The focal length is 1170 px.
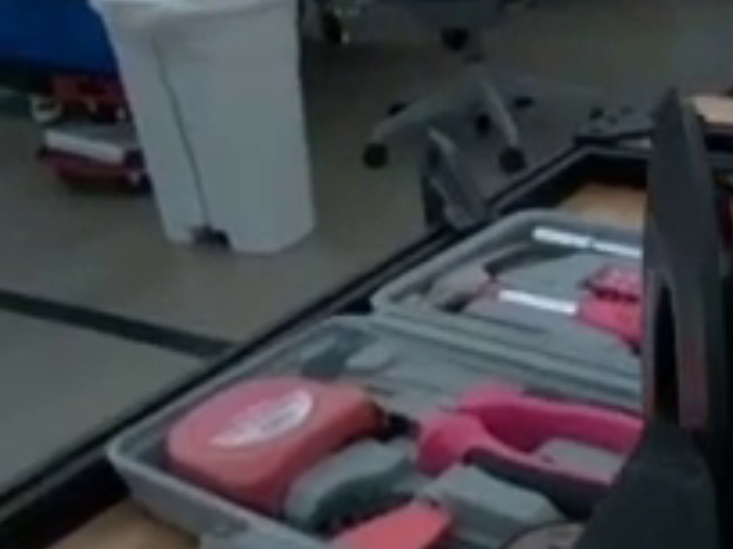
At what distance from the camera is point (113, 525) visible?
1.381 feet

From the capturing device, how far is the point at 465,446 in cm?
39.0

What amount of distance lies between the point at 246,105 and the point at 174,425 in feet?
7.43

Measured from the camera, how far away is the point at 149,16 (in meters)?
2.56

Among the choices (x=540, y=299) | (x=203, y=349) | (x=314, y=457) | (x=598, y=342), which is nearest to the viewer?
(x=314, y=457)

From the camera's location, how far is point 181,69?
261.4cm

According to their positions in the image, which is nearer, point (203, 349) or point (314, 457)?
point (314, 457)

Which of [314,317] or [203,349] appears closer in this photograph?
[314,317]

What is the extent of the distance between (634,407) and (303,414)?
114 millimetres

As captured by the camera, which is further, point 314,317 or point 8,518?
point 314,317

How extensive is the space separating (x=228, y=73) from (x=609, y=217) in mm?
2088

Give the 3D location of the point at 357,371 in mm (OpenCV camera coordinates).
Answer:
(-1, 37, 453)

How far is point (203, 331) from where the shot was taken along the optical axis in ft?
7.73

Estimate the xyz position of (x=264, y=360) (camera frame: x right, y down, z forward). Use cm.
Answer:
(-3.7, 3.3, 46.7)

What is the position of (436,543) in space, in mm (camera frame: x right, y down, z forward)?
(22, 82, 355)

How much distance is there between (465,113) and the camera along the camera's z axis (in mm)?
3325

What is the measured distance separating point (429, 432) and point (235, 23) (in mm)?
2254

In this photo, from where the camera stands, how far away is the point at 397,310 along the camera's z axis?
487mm

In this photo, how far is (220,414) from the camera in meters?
0.43

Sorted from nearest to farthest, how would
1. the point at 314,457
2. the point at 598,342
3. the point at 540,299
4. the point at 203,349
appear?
the point at 314,457 < the point at 598,342 < the point at 540,299 < the point at 203,349

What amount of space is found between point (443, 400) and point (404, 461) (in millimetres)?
35

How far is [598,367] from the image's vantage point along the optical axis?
16.64 inches

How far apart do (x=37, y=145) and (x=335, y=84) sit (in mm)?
907
